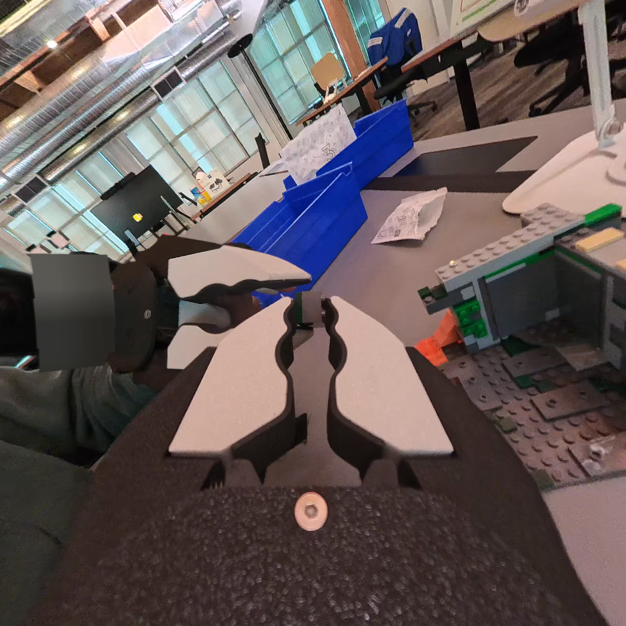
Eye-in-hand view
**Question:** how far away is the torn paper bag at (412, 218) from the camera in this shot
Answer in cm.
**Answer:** About 39.1 centimeters from the camera.

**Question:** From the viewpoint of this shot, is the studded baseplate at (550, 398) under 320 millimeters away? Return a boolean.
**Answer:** True

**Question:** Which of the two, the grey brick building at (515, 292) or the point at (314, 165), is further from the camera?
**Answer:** The point at (314, 165), it's more distant.

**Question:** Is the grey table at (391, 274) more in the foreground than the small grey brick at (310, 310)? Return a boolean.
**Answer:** False

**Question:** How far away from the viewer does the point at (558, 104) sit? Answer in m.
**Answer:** Around 1.693 meters.

